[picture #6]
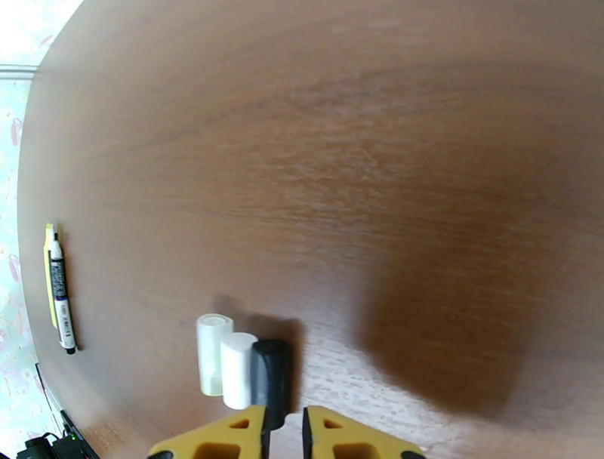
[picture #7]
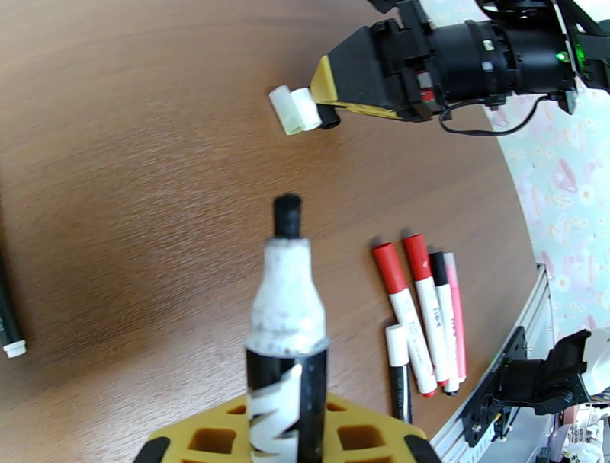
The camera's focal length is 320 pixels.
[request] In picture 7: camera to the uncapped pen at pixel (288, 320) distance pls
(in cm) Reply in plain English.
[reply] The depth is 5.2 centimeters.
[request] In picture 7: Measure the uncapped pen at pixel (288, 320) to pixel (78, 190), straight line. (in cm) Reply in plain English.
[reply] I get 16.3 centimeters.
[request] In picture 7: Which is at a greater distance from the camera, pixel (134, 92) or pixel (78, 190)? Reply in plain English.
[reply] That would be pixel (134, 92).
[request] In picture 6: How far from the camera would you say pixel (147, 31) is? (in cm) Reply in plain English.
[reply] The camera is 15.3 centimeters from pixel (147, 31).
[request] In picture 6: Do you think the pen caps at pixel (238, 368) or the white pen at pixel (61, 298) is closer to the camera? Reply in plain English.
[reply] The pen caps is nearer the lens.
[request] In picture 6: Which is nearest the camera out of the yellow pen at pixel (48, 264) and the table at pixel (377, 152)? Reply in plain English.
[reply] the table
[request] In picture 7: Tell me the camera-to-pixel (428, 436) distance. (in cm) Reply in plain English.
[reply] I'd estimate 24.6 centimeters.
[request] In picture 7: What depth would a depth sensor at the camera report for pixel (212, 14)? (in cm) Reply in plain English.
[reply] 21.6 centimeters, roughly.
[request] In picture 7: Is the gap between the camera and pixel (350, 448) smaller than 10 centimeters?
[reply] yep
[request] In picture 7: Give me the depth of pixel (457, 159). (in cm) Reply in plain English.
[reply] It's 34.6 centimeters away.
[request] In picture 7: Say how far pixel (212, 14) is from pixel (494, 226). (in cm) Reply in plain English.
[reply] My estimate is 41.2 centimeters.
